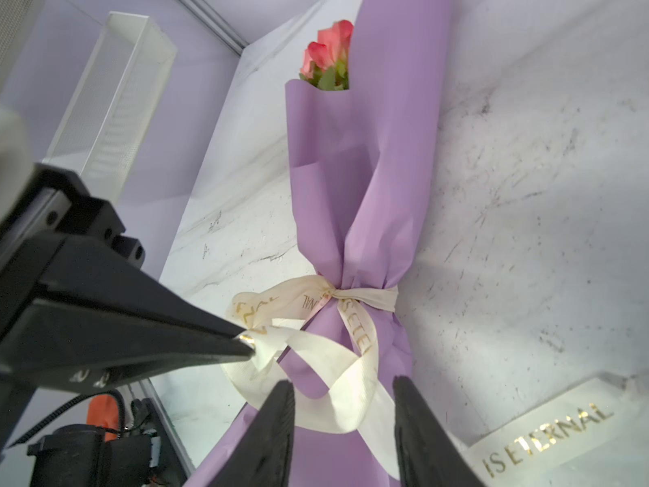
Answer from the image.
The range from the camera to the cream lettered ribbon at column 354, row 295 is 193 millimeters.
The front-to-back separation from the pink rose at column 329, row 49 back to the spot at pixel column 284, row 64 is 214 millimeters.
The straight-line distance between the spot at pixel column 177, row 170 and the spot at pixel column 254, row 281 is 429 millimeters.
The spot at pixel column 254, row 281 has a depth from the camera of 391 millimeters.
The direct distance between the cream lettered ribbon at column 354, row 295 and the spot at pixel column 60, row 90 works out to 655 millimeters.
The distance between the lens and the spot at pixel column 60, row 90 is 511 millimeters.
